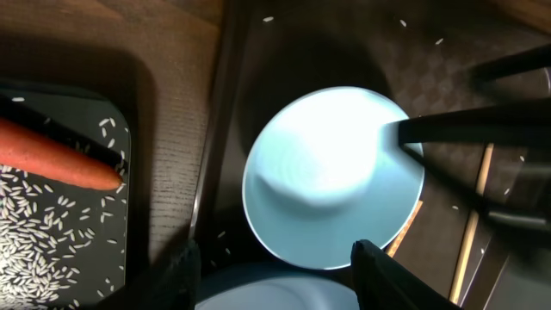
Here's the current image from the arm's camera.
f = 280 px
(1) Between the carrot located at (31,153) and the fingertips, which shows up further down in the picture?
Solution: The fingertips
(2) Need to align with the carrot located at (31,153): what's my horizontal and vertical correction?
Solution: Left 14.3 cm; up 0.2 cm
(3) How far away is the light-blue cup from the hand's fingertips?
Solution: 13.7 cm
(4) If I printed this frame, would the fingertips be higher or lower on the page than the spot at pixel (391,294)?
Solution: Higher
